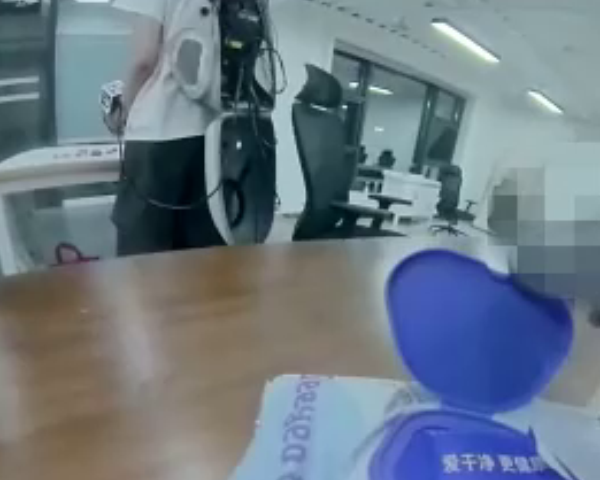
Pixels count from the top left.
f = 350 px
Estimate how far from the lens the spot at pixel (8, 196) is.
Its depth is about 43.1 inches.
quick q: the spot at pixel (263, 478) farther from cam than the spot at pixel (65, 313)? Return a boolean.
false
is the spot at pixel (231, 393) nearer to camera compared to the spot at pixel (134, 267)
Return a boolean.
true
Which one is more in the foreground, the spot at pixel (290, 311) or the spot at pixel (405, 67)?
The spot at pixel (290, 311) is closer.
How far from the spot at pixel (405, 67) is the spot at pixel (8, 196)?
Around 216.0 inches.
